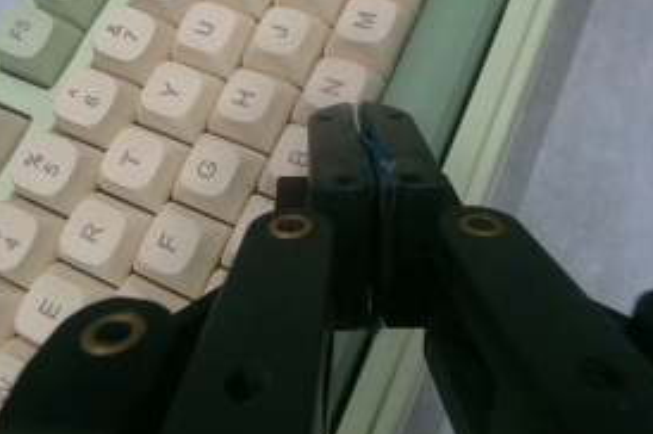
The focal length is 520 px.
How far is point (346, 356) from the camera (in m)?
0.103
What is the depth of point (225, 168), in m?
0.117
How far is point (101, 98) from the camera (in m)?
0.126
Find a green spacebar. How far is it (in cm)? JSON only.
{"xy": [432, 79], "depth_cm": 11.6}
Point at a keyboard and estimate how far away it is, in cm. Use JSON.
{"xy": [215, 15], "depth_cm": 13.1}
